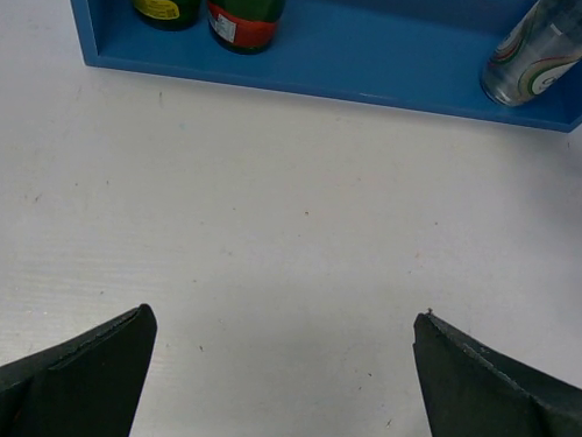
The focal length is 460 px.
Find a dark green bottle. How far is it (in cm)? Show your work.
Location: (169, 7)
Edge pixels: (134, 7), (198, 7)
Apparent size = 198 − 134 = 64 px
Real size ≈ 5.4 cm
Depth = focal length × real size ÷ apparent size = 460 × 5.4 ÷ 64 = 38.8 cm
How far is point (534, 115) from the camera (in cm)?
49.2
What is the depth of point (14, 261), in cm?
31.3
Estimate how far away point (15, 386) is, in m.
0.083
